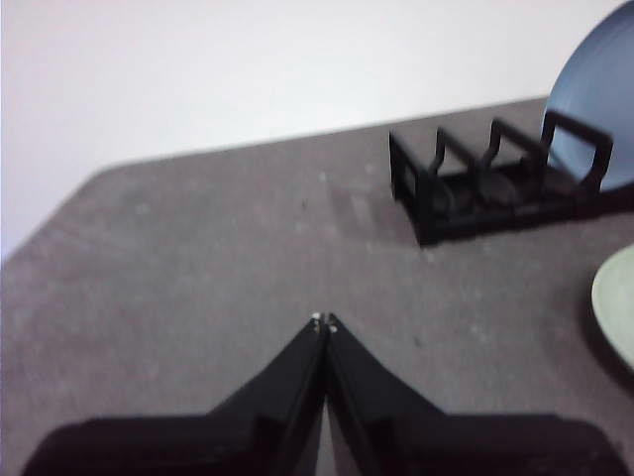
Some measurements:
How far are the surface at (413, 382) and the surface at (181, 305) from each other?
approx 8.2 inches

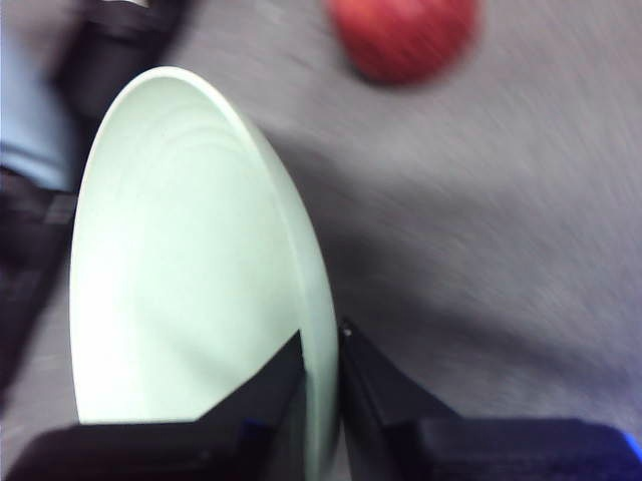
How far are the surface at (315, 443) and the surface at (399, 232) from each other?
approx 5.6 inches

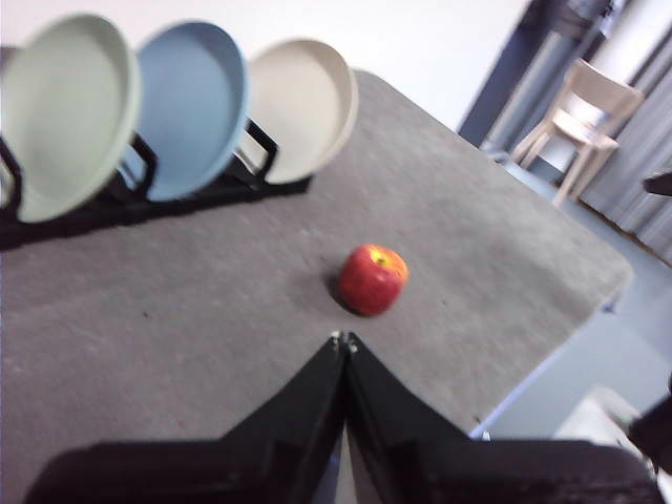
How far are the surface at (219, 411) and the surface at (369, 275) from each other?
approx 7.7 inches

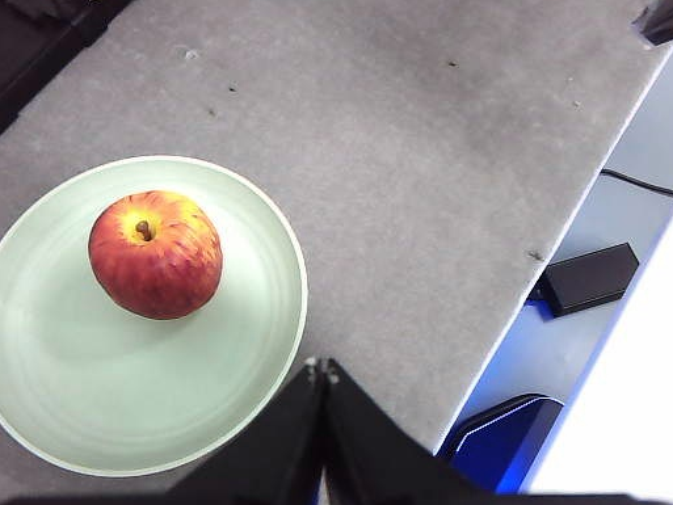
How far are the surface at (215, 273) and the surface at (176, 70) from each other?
approx 7.8 inches

